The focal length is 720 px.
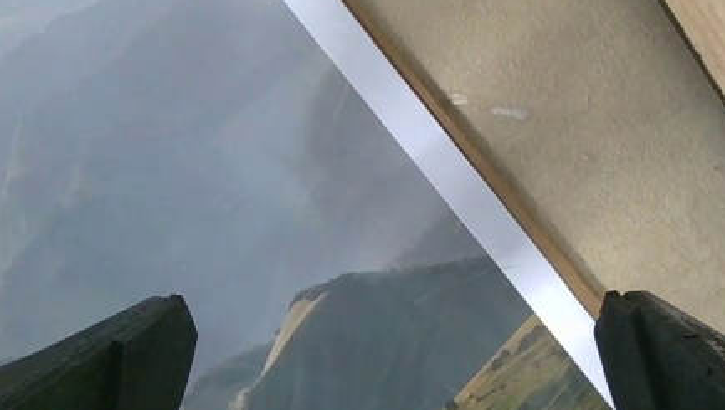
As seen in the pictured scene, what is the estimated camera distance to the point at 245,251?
21.3 centimetres

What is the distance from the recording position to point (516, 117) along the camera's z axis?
18.0 centimetres

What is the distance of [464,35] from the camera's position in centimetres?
17.5

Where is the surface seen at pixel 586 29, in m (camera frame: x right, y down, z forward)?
(0.054, -0.042, 0.167)

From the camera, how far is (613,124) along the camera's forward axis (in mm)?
174

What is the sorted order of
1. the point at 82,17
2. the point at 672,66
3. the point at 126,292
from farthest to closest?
1. the point at 126,292
2. the point at 82,17
3. the point at 672,66

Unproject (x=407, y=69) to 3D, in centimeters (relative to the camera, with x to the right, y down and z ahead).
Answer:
(1.2, -3.4, 18.2)

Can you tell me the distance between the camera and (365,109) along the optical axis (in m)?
0.19

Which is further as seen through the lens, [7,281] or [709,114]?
[7,281]

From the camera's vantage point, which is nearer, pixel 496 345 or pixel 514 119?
pixel 514 119

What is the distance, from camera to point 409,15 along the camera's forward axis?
0.18 m

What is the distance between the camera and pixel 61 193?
22.1 centimetres

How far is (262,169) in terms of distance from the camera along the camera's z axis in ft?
0.66

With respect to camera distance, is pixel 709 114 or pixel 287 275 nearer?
pixel 709 114

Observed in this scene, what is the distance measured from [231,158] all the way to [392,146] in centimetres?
4.6

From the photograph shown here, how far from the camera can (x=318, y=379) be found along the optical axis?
0.22 metres

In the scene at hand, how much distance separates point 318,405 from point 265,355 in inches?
0.91

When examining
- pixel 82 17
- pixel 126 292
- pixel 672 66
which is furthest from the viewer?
pixel 126 292

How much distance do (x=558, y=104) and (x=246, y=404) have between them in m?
0.14

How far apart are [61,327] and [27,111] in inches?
2.81

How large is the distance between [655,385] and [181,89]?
0.461ft

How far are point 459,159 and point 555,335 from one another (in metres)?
0.06

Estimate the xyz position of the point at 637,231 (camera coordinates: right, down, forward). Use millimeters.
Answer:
(72, 7, 183)
